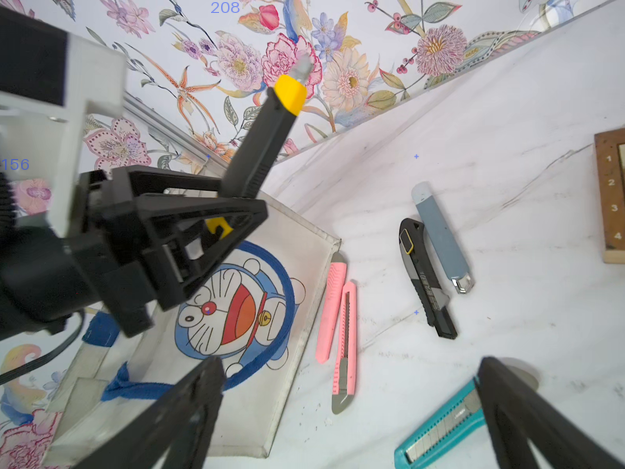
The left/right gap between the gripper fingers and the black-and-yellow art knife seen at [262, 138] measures 0.062m to the left.
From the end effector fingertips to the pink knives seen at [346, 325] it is 0.297m.
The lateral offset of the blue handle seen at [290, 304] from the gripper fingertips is 0.084m to the left.
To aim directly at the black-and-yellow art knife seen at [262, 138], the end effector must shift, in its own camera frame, up.
